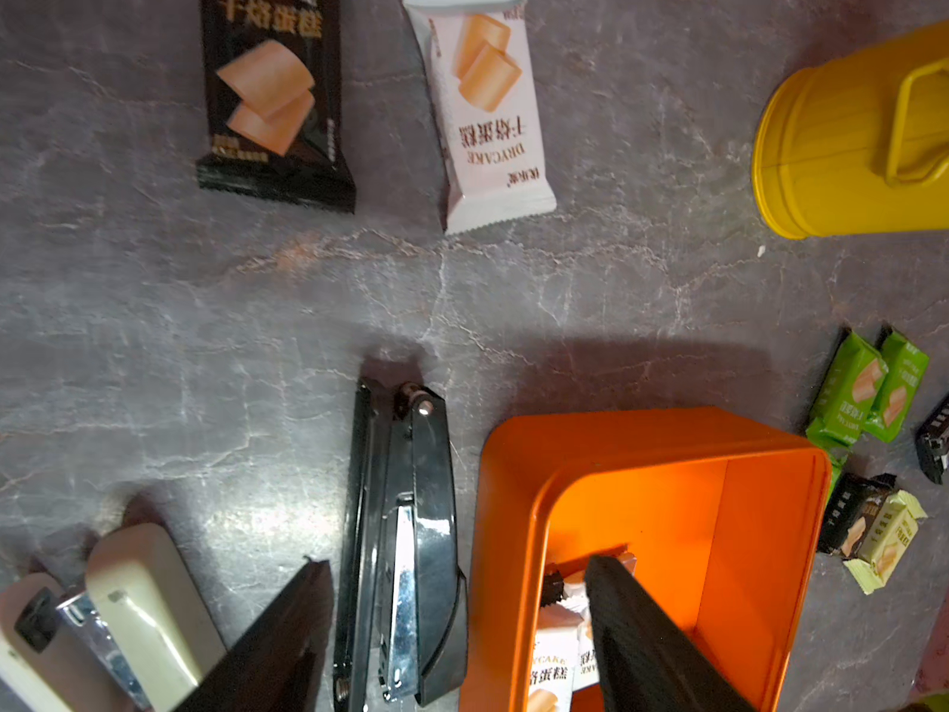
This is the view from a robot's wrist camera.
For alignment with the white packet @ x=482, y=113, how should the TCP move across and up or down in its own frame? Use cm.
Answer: 0.9 cm to the right; 9.5 cm up
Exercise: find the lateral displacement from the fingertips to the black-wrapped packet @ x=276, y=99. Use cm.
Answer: 6.3 cm to the left
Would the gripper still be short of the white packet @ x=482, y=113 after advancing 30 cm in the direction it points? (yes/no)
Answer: No
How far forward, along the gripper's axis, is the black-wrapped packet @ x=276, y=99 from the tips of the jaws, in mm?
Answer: 98 mm
